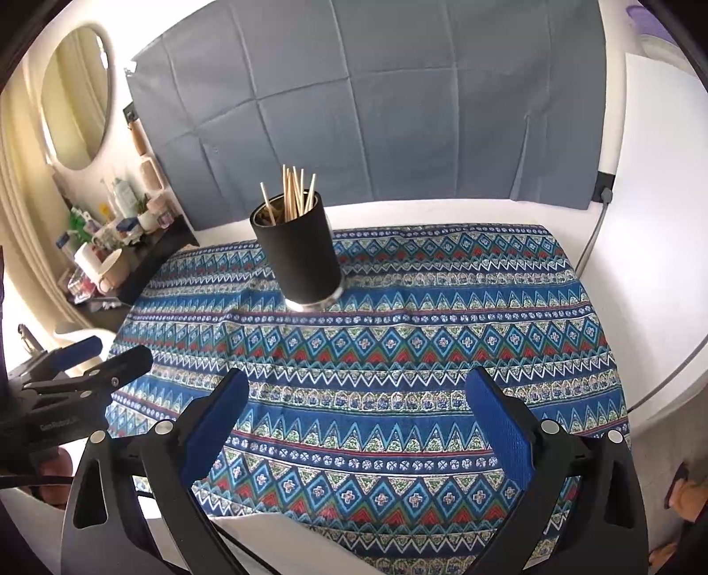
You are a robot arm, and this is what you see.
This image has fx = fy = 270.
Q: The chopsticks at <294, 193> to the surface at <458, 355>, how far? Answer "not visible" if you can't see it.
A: 33.8 cm
